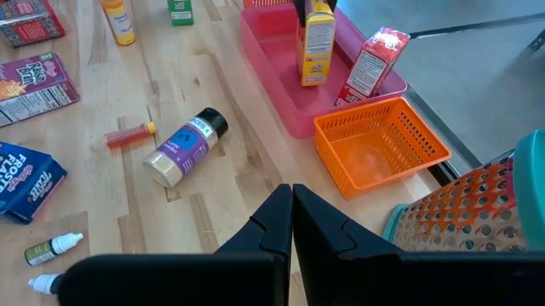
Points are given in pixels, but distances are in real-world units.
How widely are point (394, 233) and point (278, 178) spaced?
0.519 feet

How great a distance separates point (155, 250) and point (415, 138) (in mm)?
366

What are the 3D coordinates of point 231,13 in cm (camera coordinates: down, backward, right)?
(-29.6, -58.5, -8.2)

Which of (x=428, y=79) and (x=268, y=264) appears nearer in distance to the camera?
(x=268, y=264)

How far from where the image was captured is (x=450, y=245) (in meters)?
0.229

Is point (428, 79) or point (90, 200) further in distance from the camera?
point (428, 79)

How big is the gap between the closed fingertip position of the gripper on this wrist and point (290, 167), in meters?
0.274

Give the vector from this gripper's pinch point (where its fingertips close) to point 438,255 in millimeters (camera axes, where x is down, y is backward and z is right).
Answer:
(-5, 74, 11)

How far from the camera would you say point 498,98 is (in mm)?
1908

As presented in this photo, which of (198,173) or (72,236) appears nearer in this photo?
(72,236)

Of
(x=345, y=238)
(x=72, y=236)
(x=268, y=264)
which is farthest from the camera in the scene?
(x=72, y=236)

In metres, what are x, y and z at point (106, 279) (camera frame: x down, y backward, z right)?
(0.016, -0.035, -0.021)

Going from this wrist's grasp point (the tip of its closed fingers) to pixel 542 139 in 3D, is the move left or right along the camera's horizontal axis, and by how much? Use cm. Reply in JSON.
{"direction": "right", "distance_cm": 17.8}

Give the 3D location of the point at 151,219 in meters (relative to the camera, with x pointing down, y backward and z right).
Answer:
(0.079, -0.322, -0.139)

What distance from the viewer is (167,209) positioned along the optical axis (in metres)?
0.331

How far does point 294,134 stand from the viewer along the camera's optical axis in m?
0.408

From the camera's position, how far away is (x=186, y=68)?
47.3 cm

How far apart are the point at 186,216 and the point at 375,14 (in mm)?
2604

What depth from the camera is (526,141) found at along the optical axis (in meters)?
0.193

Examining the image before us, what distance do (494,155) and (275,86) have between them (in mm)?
1762

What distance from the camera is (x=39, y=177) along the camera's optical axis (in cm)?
29.9

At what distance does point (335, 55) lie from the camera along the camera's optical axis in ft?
1.758

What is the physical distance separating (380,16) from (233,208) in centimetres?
258.2

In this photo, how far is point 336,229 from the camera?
6.8 centimetres

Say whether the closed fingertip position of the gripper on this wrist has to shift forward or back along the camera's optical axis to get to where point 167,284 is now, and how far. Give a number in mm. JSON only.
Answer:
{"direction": "back", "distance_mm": 74}

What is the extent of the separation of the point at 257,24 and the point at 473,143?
1694mm

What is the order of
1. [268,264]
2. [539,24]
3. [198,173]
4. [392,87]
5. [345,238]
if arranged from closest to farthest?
[268,264] < [345,238] < [198,173] < [392,87] < [539,24]
